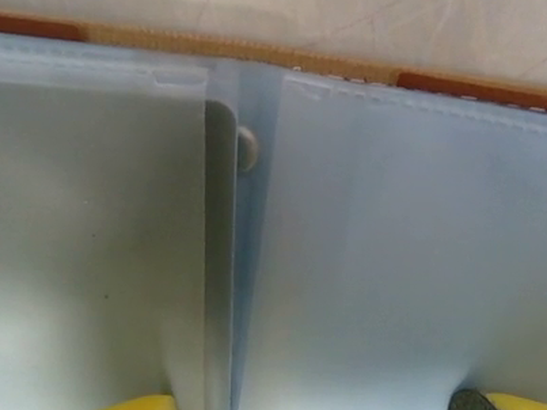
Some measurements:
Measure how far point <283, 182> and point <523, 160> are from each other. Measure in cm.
3.3
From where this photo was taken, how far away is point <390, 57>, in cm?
7.3
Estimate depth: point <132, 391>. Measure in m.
0.090
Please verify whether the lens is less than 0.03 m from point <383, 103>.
no
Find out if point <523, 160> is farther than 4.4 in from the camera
no
